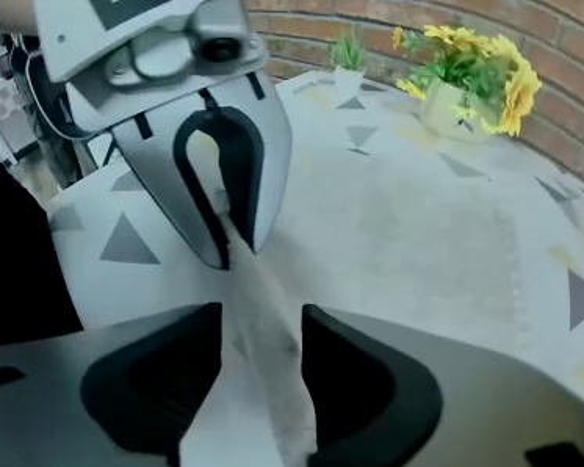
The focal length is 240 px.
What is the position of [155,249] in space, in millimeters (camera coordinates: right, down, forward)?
(-114, 17, 182)

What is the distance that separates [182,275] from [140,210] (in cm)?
9.0

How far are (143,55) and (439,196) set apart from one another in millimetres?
289

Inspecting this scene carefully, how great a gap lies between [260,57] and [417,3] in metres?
0.444

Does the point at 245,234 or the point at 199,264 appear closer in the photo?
the point at 245,234

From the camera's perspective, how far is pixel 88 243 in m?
0.175

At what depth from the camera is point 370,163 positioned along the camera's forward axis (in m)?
0.271

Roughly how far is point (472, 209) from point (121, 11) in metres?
0.327

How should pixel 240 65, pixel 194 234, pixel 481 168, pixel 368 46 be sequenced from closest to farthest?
pixel 240 65 → pixel 194 234 → pixel 481 168 → pixel 368 46

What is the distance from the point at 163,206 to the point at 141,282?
94mm

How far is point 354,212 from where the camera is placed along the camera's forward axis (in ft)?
0.734

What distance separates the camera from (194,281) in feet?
0.561

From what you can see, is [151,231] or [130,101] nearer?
[130,101]

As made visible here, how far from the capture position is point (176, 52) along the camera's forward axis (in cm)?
7.3

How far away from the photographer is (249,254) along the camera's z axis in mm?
137

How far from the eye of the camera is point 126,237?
0.185 meters

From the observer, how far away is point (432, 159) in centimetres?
29.0

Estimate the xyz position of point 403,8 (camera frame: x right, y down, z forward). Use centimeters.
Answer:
(22.2, -40.3, 30.5)

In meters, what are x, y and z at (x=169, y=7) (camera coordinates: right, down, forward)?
(-0.042, -0.080, 0.054)

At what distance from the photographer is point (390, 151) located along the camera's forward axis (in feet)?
0.959

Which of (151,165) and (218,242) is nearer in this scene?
(151,165)

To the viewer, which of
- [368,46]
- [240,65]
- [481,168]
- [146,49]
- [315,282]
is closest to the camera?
[146,49]

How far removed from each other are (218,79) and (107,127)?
5.9 centimetres
